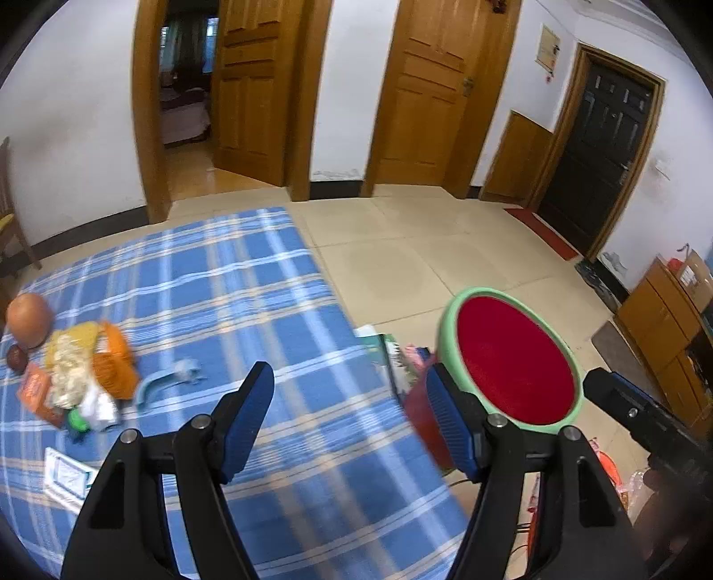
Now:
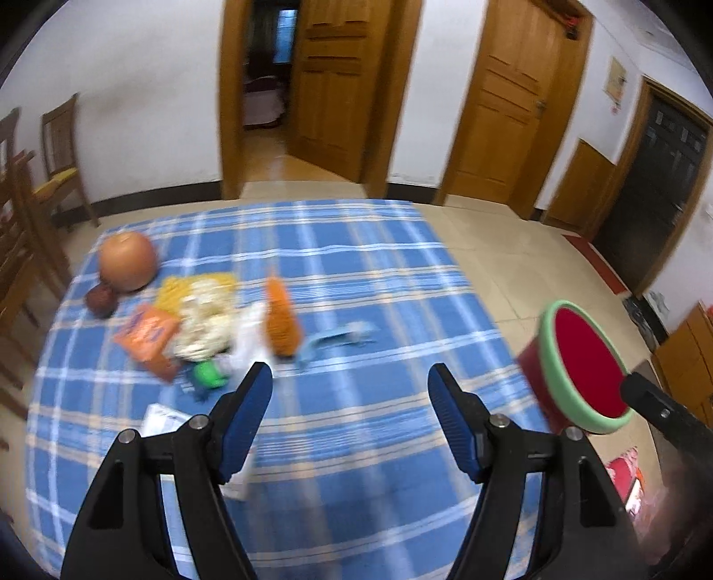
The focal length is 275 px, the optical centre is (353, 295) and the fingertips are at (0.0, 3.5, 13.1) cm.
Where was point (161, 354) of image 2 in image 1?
[44, 405]
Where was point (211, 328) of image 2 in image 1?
[69, 380]
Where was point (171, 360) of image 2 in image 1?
[53, 409]
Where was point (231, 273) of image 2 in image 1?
[99, 320]
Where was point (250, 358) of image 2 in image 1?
[96, 406]
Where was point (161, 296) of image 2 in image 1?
[49, 351]
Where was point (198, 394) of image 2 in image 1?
[73, 437]
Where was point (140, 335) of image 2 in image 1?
[29, 391]
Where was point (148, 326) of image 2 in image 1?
[33, 382]
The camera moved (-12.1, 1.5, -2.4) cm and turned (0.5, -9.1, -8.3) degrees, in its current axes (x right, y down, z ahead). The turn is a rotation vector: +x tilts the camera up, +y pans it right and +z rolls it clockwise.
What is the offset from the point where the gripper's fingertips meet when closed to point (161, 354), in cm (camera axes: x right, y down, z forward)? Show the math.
Match in image 1: (44, 405)
Lens distortion: too large to triangulate
Depth by eye ≈ 16.8 cm
Right of the camera ≈ -14.6 cm
Down from the camera ≈ 4.5 cm
From the fingertips = (right, down, depth) - fingertips = (-14.6, 4.5, 16.8) - (0.0, 3.5, 13.1) = (-14.6, 1.0, 3.7) cm
Is that point where the fingertips would close? no
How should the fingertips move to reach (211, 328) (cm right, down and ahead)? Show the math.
Match in image 1: (69, 380)
Lens distortion: too large to triangulate
Depth by eye ≈ 18.9 cm
Right of the camera ≈ -10.9 cm
Down from the camera ≈ 2.5 cm
From the fingertips = (right, down, depth) - fingertips = (-10.9, 2.5, 18.9) - (0.0, 3.5, 13.1) = (-10.9, -1.0, 5.8) cm
Is that point where the fingertips would close? no
